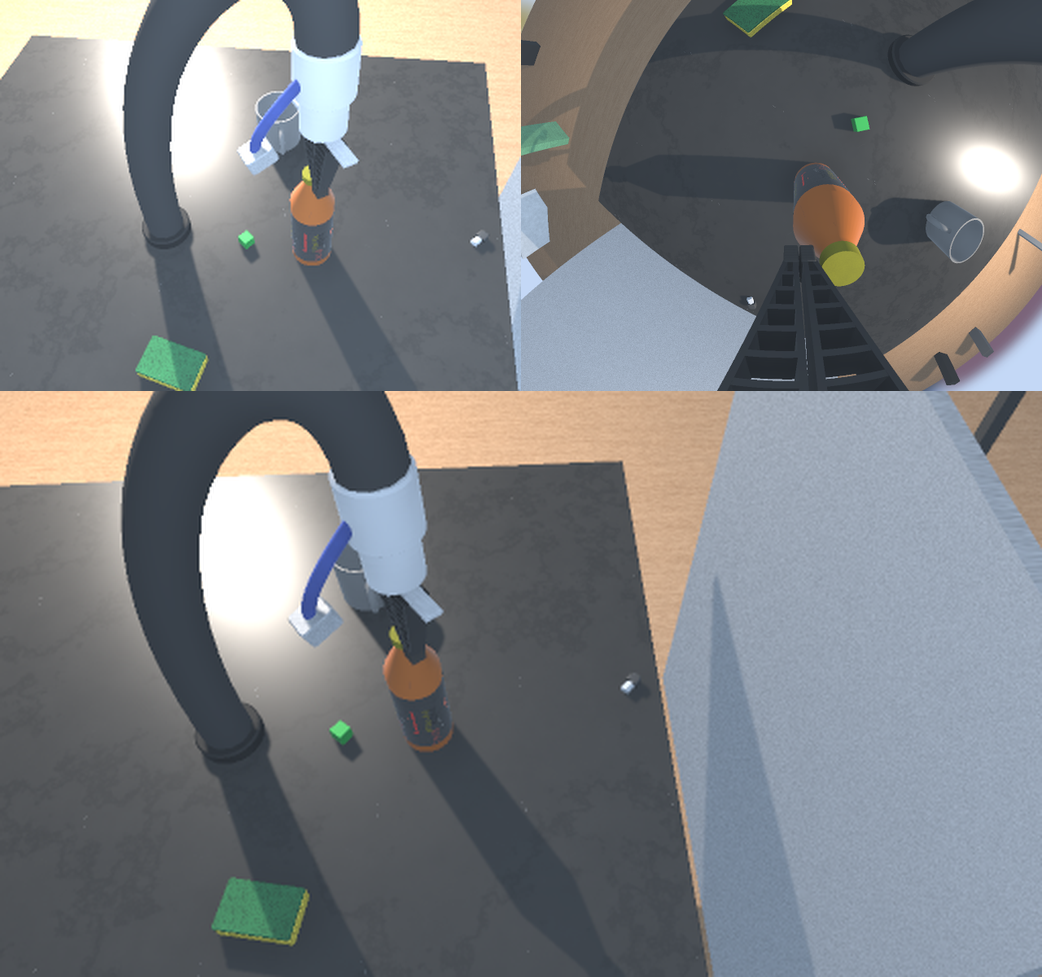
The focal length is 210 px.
the depth at the cube at x=859, y=124 in mm? -> 286 mm
Now find how far the cube at x=859, y=124 is from the sponge at x=754, y=13. In mm, please. -> 235 mm
The surface at x=612, y=217 to the plug at x=752, y=303, how far in mm? -> 1489 mm
Distance of the bottle at x=829, y=222 from the lens in mm? -> 160 mm
Distance from the bottle at x=829, y=222 to the mug at x=954, y=223 in mm? -> 279 mm
what depth is the sponge at x=754, y=13 at
In mm, please. -> 237 mm
What's the z-distance of the mug at x=954, y=223 from the camera in mm? -> 272 mm
Please tell me the depth of the surface at x=592, y=126 as seen from the camera. In mm, please. -> 1049 mm
